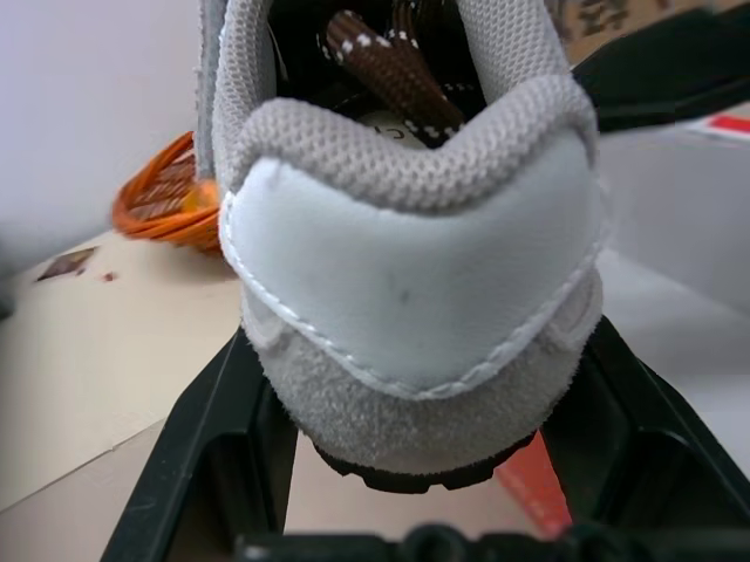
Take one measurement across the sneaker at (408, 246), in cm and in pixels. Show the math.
True size ≈ 5.0 cm
Endpoints: (223, 246), (600, 246)
Size in pixels = 600 - 223 = 377 px
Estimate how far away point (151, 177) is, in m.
0.491
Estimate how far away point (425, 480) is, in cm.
7.0
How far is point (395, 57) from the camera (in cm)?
7.0
